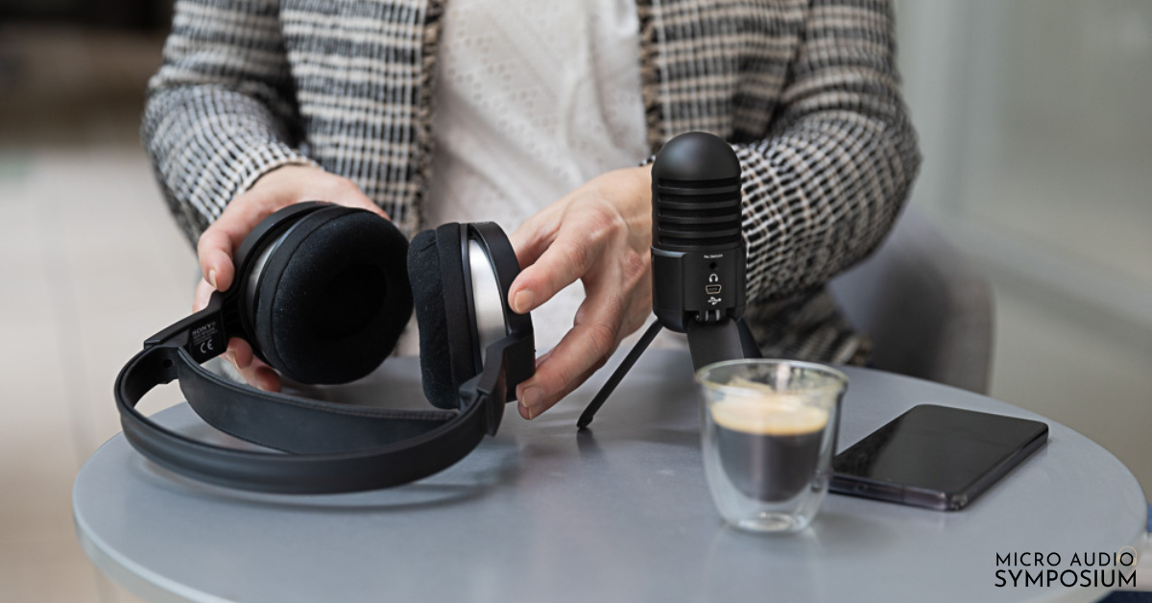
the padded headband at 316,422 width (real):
13.4 cm
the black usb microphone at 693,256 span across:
4.4 cm
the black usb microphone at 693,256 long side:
11.3 cm
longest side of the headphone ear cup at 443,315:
8.9 cm
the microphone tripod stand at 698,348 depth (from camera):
81.6 cm
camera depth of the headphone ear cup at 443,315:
82.7 cm
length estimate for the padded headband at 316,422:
19.1 cm
